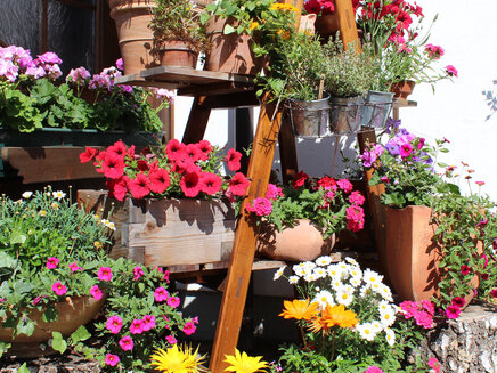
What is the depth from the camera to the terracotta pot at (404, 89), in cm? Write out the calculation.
Opposite edges: (390, 89), (413, 89)
True span parallel to the image plane ≈ 10.9 cm
Span in the image = 413 − 390 = 23 px
Focal length ≈ 600 px
Distance = focal length × true span ÷ span in the image = 600 × 10.9 ÷ 23 = 284.3 cm
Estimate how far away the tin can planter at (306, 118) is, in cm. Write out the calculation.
Opposite edges: (287, 108), (330, 108)
True span parallel to the image plane ≈ 17.1 cm
Span in the image = 330 − 287 = 43 px
Distance = focal length × true span ÷ span in the image = 600 × 17.1 ÷ 43 = 238.6 cm
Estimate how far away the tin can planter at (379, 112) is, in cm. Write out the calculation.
Opposite edges: (380, 91), (374, 129)
True span parallel to the image plane ≈ 15.9 cm
Span in the image = √((380 − 374)² + (129 − 91)²) = 38 px
Distance = focal length × true span ÷ span in the image = 600 × 15.9 ÷ 38 = 251.1 cm
